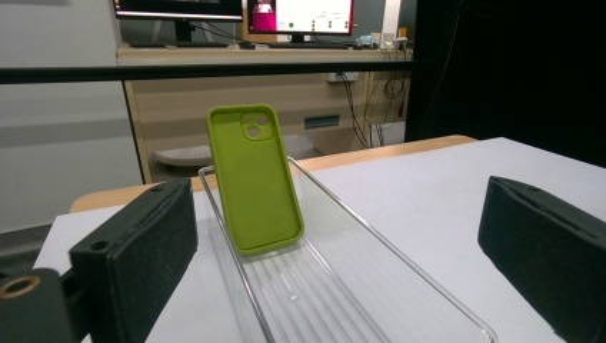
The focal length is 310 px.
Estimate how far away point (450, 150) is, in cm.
59.8
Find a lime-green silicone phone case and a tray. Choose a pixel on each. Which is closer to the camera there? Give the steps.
Lime-green silicone phone case: at (262, 212), depth: about 31.5 cm
Tray: at (335, 289), depth: about 26.2 cm
Comparison: 26.2 < 31.5
Answer: tray
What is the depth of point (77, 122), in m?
1.200
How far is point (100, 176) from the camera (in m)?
1.311
